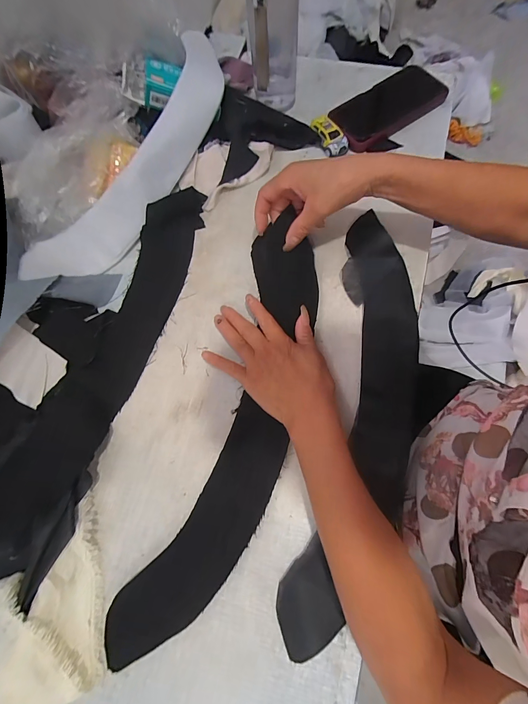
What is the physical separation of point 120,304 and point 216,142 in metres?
0.26

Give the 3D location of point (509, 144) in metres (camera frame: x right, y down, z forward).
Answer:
(0.751, -0.633, 0.974)

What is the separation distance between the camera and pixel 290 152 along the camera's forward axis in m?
0.46

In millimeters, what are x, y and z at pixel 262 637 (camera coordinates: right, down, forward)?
(-1, 258, 288)

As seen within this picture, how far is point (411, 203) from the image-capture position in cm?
32.6

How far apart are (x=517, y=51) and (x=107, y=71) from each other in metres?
1.27

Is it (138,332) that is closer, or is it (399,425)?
(138,332)

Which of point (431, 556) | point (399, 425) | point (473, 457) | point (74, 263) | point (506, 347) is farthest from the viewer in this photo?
point (506, 347)

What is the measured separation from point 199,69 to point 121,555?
60.9cm

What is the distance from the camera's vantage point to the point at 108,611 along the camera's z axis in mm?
301

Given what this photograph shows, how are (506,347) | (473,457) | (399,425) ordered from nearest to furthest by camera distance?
(473,457), (399,425), (506,347)

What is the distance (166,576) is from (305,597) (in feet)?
0.43

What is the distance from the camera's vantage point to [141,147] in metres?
0.41

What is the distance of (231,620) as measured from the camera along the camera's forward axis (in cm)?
29.4

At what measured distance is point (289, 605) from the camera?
0.956 feet

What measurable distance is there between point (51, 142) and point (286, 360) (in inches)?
15.39

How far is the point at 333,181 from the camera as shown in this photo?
315mm

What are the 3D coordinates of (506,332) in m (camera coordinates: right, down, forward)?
(0.536, -0.042, 0.703)

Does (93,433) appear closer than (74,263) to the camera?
Yes

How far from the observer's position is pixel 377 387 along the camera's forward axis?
52.8 centimetres

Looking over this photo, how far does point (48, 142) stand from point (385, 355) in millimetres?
546

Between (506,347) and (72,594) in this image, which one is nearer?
(72,594)

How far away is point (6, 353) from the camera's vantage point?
1.064ft
